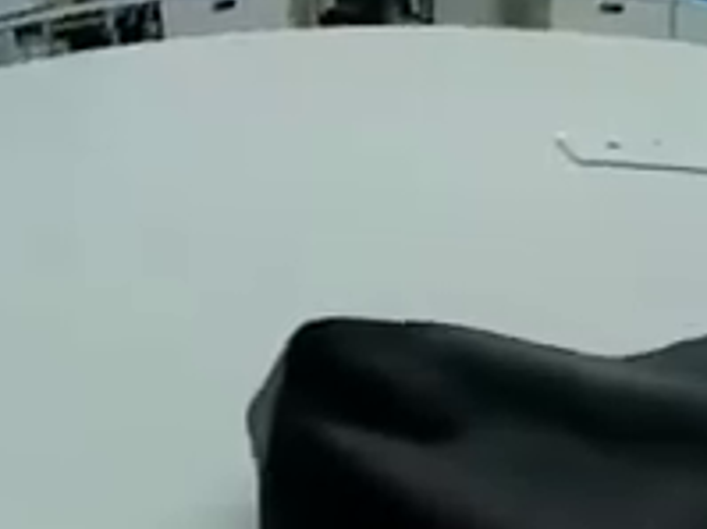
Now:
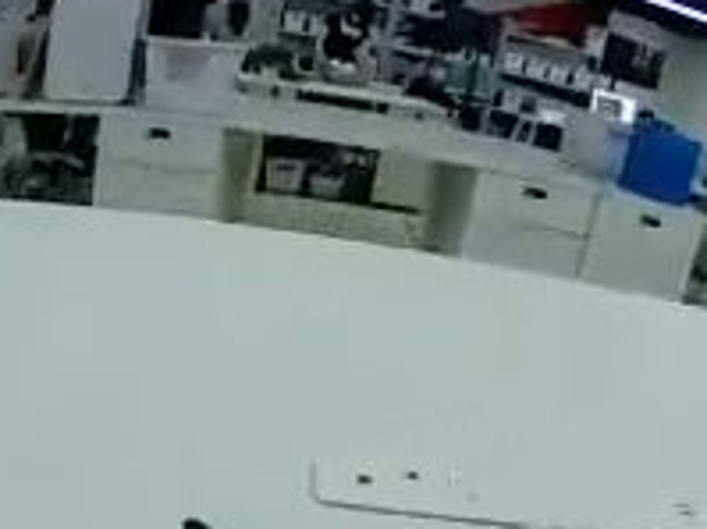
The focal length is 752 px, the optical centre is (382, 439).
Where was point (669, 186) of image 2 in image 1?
out of view
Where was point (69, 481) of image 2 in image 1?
[311, 172]
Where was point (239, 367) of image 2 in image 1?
[433, 95]
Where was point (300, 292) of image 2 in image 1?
[454, 54]
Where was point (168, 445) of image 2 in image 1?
[400, 142]
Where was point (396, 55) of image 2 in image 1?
out of view
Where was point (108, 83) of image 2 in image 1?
out of view
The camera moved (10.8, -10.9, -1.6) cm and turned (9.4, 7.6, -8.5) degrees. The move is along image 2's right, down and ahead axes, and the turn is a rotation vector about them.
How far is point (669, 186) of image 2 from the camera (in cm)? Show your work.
In image 1: out of view, so can't triangulate
Estimated depth ≈ 237.4 cm
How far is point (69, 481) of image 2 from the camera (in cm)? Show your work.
In image 1: (311, 172)
Lens distortion: too large to triangulate
Estimated depth ≈ 40.4 cm
